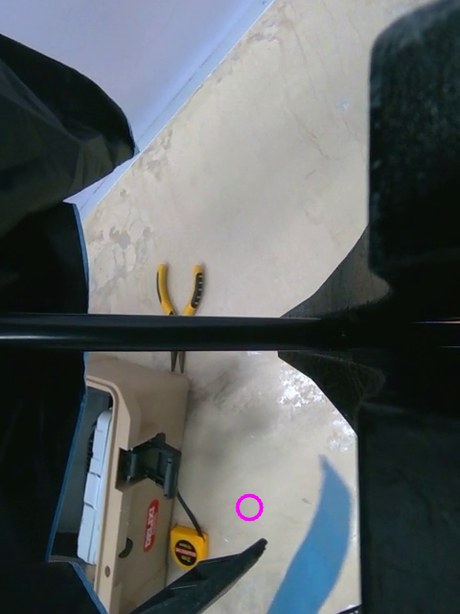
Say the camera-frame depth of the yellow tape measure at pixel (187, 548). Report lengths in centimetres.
60.2 cm
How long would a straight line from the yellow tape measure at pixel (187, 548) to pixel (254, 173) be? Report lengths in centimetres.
55.1 cm
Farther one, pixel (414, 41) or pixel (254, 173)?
Pixel (254, 173)
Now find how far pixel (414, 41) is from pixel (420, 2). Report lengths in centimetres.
58.4 cm
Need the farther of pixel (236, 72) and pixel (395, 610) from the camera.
Pixel (236, 72)
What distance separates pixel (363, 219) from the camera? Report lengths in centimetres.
50.6 cm
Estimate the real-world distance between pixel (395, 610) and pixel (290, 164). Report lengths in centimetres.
56.3 cm
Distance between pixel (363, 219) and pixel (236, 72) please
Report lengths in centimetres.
27.8 cm
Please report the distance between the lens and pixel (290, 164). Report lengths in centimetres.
55.0 cm
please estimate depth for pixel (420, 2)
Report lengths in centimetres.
47.9 cm
